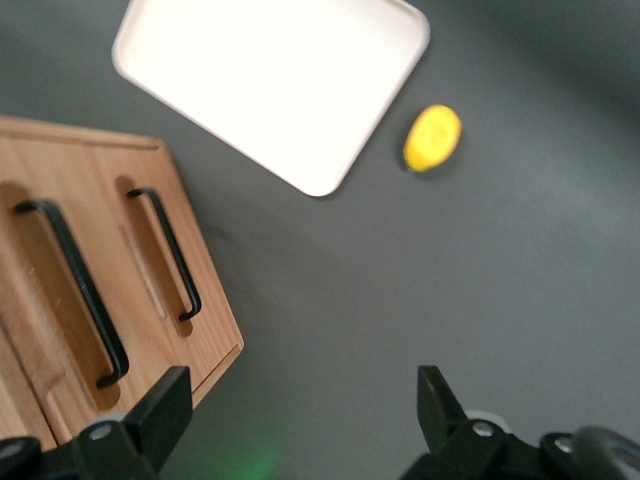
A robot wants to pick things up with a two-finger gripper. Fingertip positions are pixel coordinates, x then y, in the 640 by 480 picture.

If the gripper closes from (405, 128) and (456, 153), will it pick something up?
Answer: Yes

